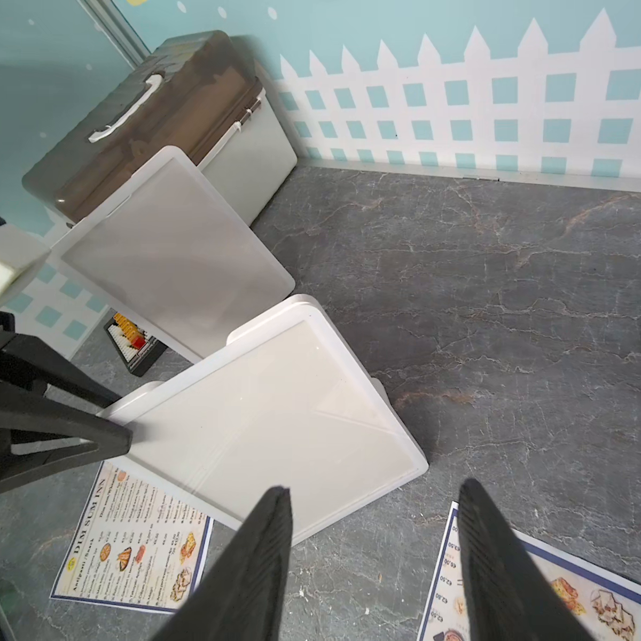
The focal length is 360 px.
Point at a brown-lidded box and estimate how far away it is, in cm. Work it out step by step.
Location: (194, 87)
Endpoints: (64, 214), (235, 50)
Size in pixels = sqrt((235 - 64)^2 + (214 - 50)^2) = 237 px
Real size: about 31.2 cm
Depth = focal length * real size / size in pixels = 360 * 31.2 / 237 = 47.4 cm
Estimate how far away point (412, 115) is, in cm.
52.3
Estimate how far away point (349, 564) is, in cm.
32.8
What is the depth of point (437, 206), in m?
0.505
